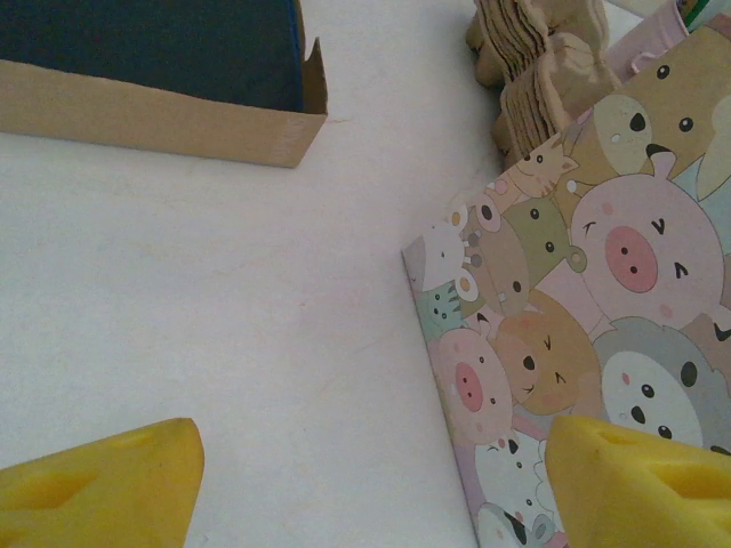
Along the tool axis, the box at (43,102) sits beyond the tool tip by 15.4 centimeters.
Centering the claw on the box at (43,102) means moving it 15.5 centimeters to the left and 5.4 centimeters up.
